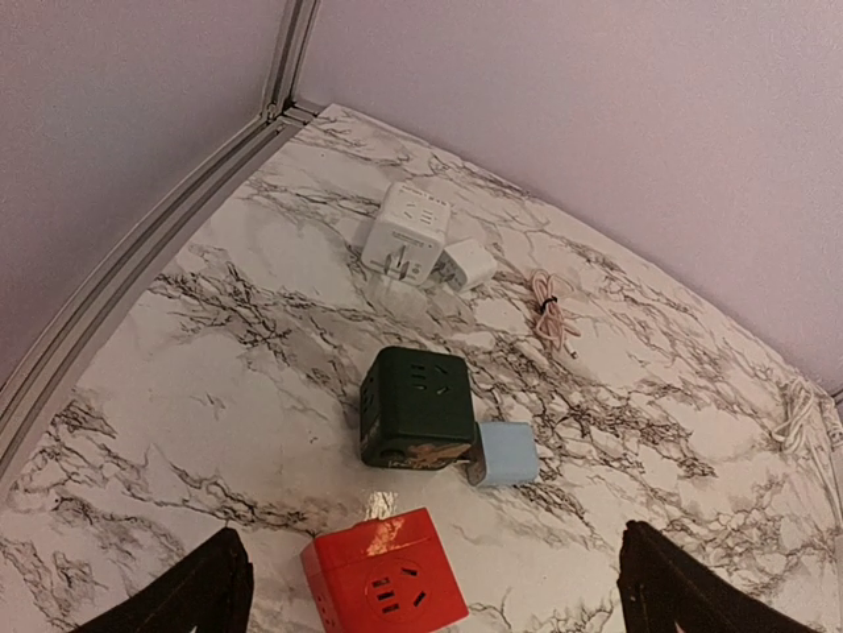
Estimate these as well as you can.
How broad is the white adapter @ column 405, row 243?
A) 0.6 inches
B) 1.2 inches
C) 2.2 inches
C
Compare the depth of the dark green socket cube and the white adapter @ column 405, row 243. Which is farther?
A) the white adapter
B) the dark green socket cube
A
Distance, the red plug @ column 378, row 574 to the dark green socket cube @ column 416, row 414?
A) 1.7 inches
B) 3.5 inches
B
